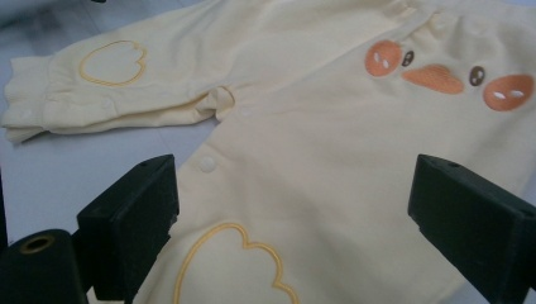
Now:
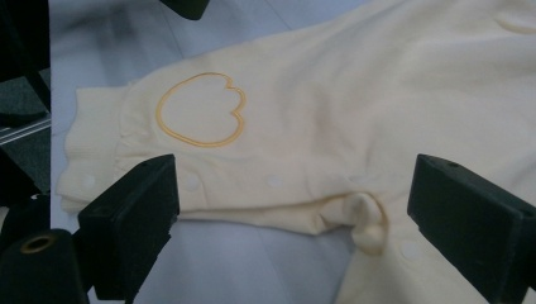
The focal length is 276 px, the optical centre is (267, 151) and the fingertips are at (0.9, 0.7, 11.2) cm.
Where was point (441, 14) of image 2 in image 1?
out of view
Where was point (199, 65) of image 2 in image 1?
[112, 36]
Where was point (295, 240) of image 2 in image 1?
[182, 130]
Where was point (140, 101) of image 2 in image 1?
[65, 62]
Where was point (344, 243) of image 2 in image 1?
[213, 124]
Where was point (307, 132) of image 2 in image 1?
[189, 65]
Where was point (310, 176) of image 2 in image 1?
[190, 89]
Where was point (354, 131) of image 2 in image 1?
[221, 59]
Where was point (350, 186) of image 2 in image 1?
[212, 86]
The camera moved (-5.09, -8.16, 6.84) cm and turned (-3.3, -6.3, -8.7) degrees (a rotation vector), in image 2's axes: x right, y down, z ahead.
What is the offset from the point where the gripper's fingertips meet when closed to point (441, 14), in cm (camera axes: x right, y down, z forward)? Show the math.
Same point in image 1: out of view, so can't triangulate
Estimated depth ~ 23.1 cm
Right of the camera ~ 14.8 cm
Down from the camera ~ -11.6 cm
Offset = (right, down, depth) - fingertips = (14.8, -11.6, 23.1) - (0.9, 0.7, 11.2) = (13.9, -12.3, 11.9) cm
If I closed now, would that point be between the fingertips? no
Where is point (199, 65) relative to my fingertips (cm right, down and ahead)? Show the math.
Same point in image 1: (112, 36)
Lens distortion: small
With the camera's turn undone = (112, 36) rotated by (3.3, 6.3, 8.7) degrees = (165, 4)
Shift in y = 4 - 65 = -61 px
Pixels from centre = 4 - 151 = -147 px
Depth = (focal length * move down - pixels from centre * move ahead) / shift = (276 * (-8.16) - (-147) * 6.84) / (-61) = (-2252.16 - (-1005.48)) / (-61) = -1246.68 / (-61) = 20.4 cm
Right of the camera = (x - centre x) * depth / focal length = (199 - 267) * 20.4 / 276 = -5.0 cm
Down from the camera = (y - centre y) * depth / focal length = (65 - 151) * 20.4 / 276 = -6.4 cm
Offset = (right, down, depth) - fingertips = (-5.0, -6.4, 20.4) - (0.9, 0.7, 11.2) = (-5.9, -7.1, 9.2) cm
If I closed now, would that point be between the fingertips? no
